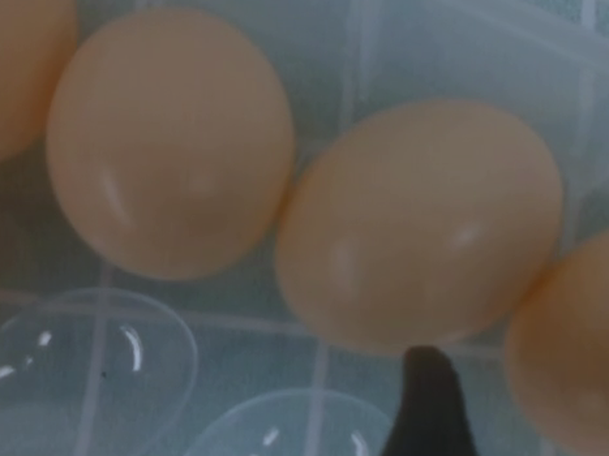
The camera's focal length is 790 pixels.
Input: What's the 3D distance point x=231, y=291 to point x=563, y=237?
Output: 7.2 cm
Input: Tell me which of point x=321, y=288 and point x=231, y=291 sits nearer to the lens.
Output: Point x=321, y=288 sits closer.
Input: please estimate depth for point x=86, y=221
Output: Point x=86, y=221 sits about 14.1 cm away.
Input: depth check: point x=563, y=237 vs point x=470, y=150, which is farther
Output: Point x=563, y=237, it's more distant.
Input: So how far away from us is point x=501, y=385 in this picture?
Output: It's about 16.4 cm away.
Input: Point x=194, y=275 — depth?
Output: I'd estimate 14.5 cm.
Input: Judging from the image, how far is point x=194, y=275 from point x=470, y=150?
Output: Approximately 5.4 cm.
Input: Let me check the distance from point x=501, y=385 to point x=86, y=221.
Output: Roughly 9.0 cm.
